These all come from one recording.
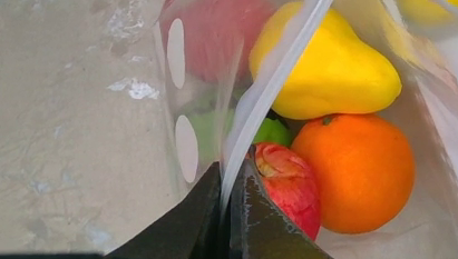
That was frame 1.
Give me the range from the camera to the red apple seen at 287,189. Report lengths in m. It's 0.240 meters away.
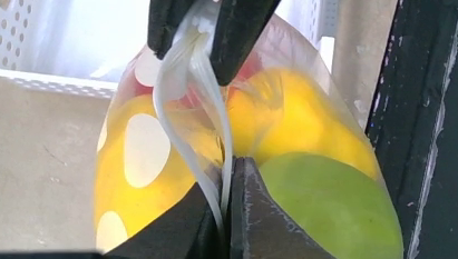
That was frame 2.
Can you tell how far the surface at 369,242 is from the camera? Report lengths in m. 0.189 meters, roughly.
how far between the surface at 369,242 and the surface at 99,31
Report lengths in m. That's roughly 0.369 meters.
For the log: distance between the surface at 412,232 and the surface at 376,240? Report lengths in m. Somewhere around 0.265 meters.
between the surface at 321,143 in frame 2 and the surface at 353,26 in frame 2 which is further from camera The surface at 353,26 in frame 2, I'd say.
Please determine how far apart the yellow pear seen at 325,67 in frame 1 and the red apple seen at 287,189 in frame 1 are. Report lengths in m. About 0.070 meters, straight-line.
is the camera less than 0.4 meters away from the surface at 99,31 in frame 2 No.
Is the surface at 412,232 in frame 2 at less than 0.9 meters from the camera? Yes.
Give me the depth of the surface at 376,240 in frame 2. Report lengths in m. Estimated at 0.190 meters.
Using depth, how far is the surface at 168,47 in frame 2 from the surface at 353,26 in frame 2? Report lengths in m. I get 0.403 meters.
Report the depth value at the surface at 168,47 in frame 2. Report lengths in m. Around 0.105 meters.
